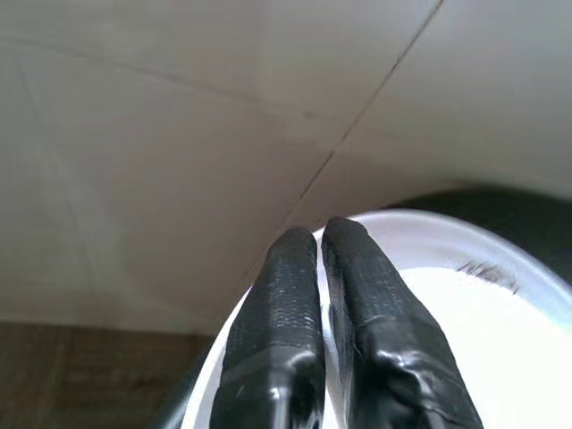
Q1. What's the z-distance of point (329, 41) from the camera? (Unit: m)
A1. 0.165 metres

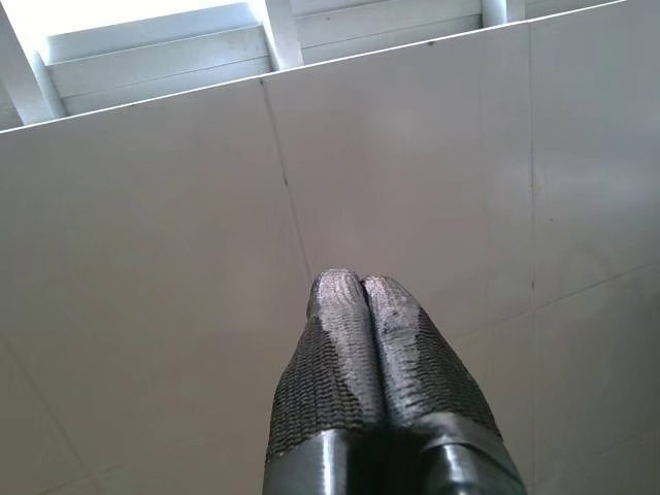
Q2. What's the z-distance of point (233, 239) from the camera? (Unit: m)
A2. 0.272 metres

